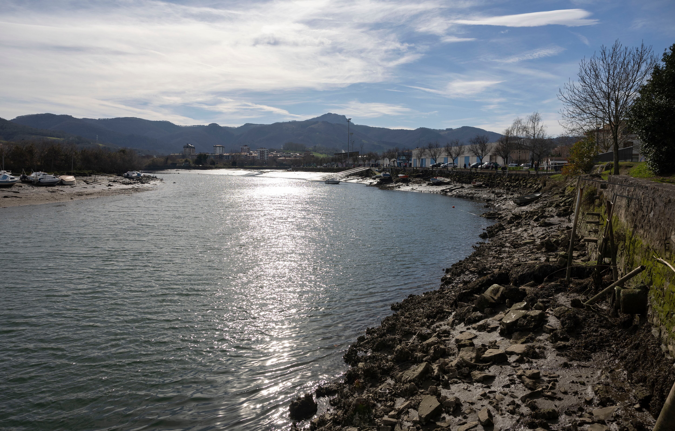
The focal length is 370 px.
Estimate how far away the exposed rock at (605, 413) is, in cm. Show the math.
Opposite edges: (592, 412), (618, 407)
Real size ≈ 39.2 cm
Apparent size = sqrt((618 - 592)^2 + (412 - 407)^2) = 26 px
Depth = focal length * real size / apparent size = 370 * 39.2 / 26 = 557.8 cm
